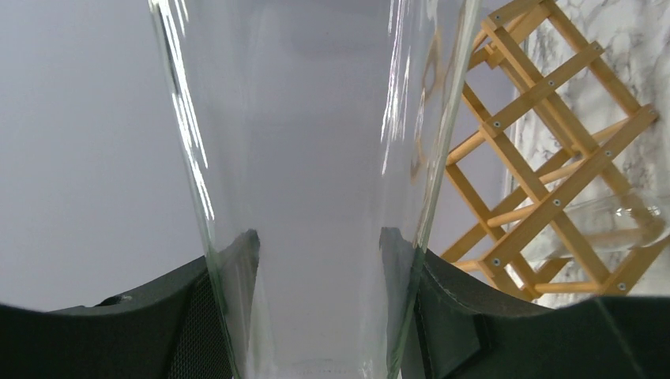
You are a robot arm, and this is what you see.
**Question:** depth from camera for pixel <488, 46>
Use inches. No need to be exact.
**Answer:** 22 inches.

**Question:** Pixel <506, 218> further away than pixel <611, 274>? Reply YES or NO.
**Answer:** YES.

**Question:** depth of pixel <444, 286>
Use inches. No need to be exact.
**Answer:** 3 inches.

